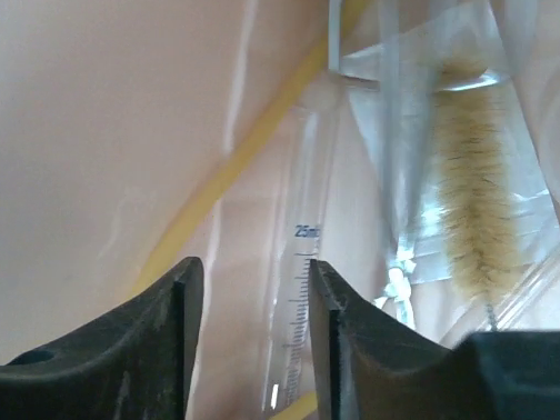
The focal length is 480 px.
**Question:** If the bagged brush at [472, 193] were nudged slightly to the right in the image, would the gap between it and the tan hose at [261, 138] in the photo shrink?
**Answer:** No.

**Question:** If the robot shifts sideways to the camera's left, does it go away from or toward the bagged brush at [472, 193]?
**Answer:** Away from.

